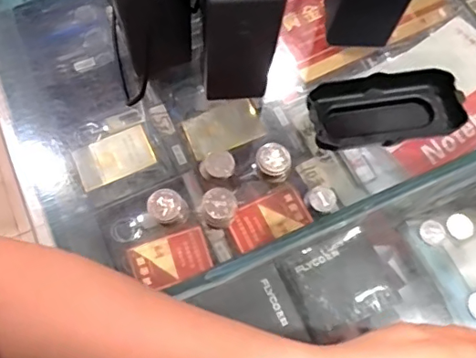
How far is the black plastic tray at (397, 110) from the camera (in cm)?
39.6
